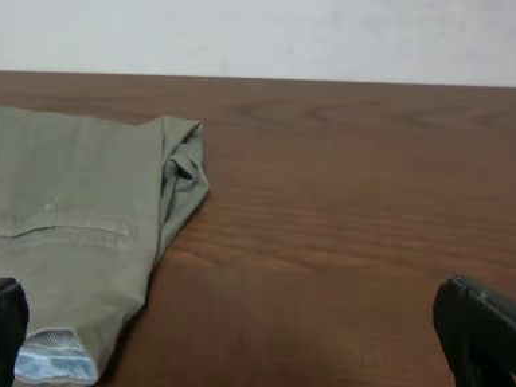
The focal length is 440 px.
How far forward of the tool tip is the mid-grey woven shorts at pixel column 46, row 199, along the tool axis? 20.9 centimeters
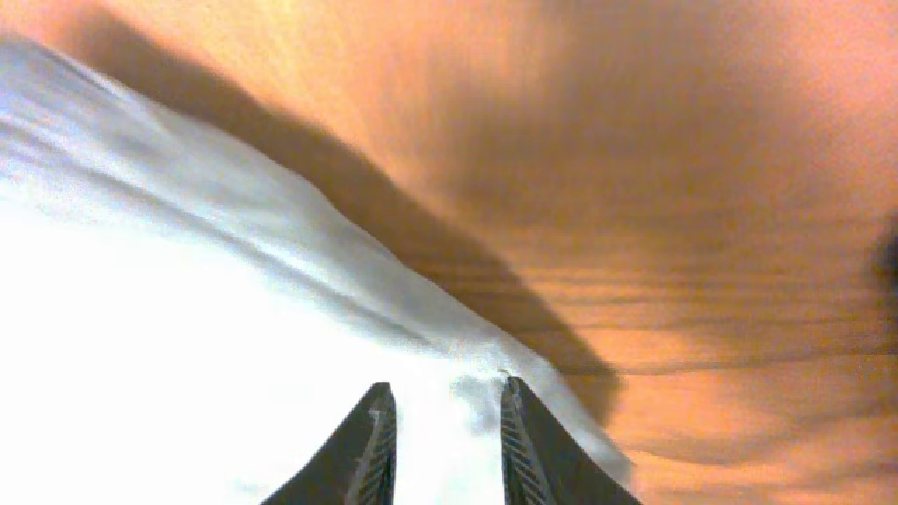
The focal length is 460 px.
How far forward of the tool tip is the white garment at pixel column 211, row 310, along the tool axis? 8.6 centimeters
